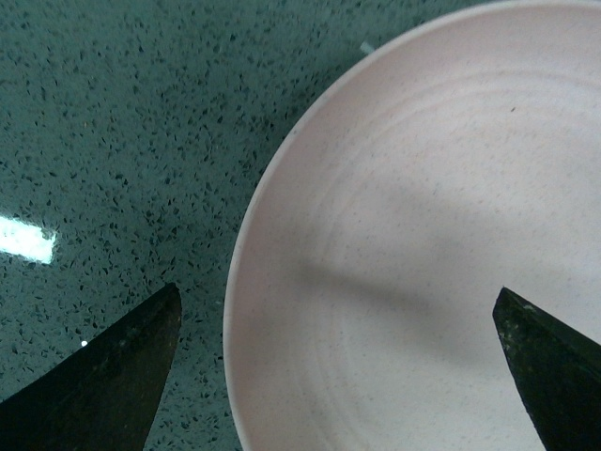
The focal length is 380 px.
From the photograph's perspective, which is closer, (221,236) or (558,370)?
(558,370)

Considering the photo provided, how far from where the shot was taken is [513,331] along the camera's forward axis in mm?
92

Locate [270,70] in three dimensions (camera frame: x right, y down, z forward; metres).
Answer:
(-0.011, -0.062, 0.145)

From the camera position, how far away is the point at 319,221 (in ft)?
0.468

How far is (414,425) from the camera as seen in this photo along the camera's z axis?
0.146m

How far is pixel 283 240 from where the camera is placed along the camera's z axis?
13.4 cm

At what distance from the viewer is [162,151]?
0.472 feet

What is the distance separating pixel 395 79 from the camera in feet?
0.422

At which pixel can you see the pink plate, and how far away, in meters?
[423, 216], 0.145 meters

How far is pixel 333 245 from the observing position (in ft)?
0.472

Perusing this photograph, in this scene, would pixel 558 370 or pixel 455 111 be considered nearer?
pixel 558 370

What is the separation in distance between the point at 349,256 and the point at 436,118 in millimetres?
63

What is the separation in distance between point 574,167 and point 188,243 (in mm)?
154

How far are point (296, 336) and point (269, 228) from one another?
1.81 inches

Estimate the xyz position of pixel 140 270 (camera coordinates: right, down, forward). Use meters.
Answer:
(-0.062, 0.015, 0.144)

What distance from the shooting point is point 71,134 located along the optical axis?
142 millimetres

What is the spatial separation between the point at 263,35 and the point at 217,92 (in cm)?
2.9

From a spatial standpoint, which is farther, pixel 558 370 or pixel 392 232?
pixel 392 232

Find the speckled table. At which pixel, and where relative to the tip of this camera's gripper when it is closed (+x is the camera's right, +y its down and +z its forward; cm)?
(114, 141), offset (-8.2, -5.3, 4.1)
